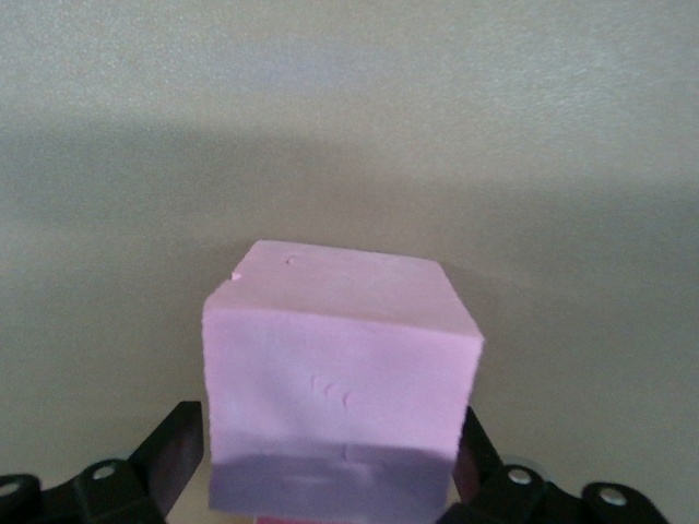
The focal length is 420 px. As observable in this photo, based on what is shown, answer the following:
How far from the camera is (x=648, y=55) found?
0.126 m

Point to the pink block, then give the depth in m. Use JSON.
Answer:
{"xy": [339, 382], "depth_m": 0.100}

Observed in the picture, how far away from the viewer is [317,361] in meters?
0.098

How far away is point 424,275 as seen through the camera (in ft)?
0.430

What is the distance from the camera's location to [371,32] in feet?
0.413

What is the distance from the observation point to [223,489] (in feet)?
0.363

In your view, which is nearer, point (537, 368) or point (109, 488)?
point (109, 488)

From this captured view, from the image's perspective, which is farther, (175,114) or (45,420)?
(45,420)

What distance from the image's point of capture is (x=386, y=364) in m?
0.098

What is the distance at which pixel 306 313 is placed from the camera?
0.311 feet

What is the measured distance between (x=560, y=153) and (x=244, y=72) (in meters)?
0.104

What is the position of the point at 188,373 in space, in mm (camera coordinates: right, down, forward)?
(-64, 42, 165)

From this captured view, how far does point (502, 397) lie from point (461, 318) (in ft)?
0.258

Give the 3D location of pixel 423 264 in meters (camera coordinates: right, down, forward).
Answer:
(0.024, -0.001, 0.142)

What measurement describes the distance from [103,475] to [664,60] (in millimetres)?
193

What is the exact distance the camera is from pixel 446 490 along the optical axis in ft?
0.360

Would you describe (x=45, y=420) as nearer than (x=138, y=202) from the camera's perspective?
No

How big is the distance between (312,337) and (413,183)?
6.8cm
